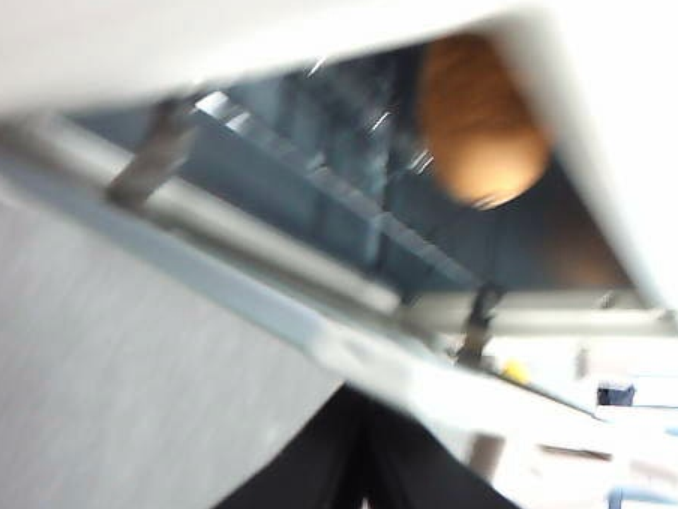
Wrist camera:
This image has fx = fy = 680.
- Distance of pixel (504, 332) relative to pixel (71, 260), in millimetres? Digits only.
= 227
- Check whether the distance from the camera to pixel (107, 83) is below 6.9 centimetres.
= Nope
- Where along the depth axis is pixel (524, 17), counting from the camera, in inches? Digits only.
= 4.5
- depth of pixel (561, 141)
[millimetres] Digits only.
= 159
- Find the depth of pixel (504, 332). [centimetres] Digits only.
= 37.6
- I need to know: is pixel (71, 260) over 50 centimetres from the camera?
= Nope
